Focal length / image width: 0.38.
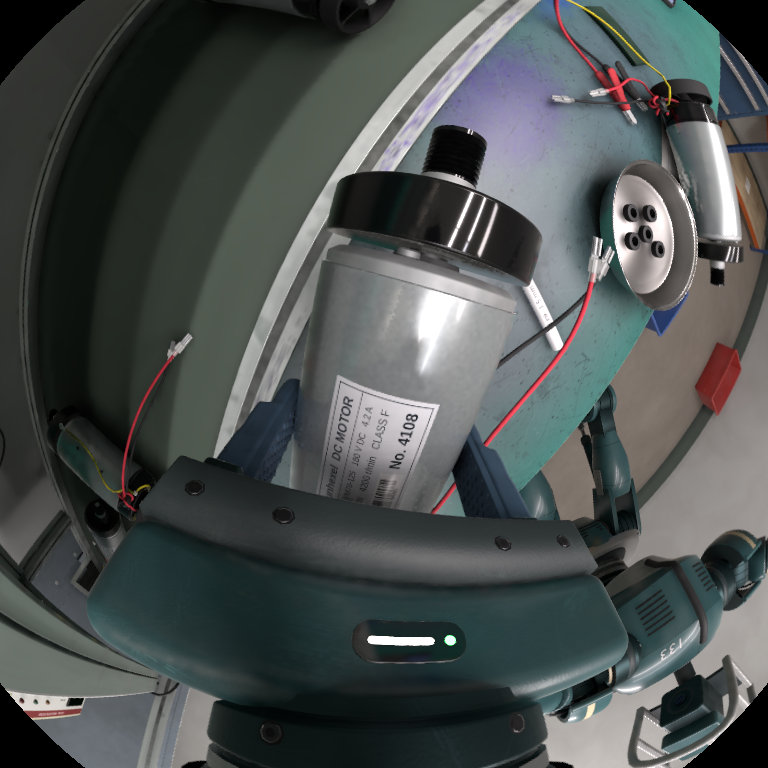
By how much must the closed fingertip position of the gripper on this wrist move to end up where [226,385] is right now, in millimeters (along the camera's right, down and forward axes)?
(-155, -15, 114)

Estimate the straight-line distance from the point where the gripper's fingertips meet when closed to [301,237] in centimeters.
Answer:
15.8

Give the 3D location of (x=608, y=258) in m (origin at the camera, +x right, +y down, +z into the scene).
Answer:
(0.149, -0.083, 0.142)

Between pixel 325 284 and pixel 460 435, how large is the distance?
0.071m

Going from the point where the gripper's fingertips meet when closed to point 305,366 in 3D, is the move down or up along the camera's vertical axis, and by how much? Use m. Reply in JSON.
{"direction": "up", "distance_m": 0.023}

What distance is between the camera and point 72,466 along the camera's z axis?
22.6 centimetres

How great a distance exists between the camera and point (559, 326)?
9.56 inches

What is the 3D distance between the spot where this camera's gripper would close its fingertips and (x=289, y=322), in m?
0.134

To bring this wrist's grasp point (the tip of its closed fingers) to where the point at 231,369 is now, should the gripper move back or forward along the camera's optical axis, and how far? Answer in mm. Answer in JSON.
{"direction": "forward", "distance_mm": 107}

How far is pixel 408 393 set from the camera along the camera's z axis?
0.284ft

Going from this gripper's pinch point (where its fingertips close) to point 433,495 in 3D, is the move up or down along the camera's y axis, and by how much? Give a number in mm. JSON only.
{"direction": "down", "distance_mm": 31}

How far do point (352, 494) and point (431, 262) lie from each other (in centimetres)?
8.8

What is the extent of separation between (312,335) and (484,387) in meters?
0.063

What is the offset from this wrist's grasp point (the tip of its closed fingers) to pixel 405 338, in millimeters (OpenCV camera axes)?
(9, -29, -72)

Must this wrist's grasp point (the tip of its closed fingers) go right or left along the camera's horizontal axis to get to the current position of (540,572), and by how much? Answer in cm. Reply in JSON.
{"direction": "right", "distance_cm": 3.9}

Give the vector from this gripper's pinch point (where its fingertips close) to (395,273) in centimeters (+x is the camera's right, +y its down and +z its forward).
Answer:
(0.6, -4.6, -7.6)

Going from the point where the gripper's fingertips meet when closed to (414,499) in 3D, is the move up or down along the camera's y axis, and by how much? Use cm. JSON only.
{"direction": "down", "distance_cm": 3.0}

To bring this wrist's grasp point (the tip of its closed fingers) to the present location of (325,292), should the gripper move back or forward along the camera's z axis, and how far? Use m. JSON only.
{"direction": "back", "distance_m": 0.061}

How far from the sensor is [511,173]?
18.7 cm

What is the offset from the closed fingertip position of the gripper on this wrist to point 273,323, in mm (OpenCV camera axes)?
(-92, -68, 85)
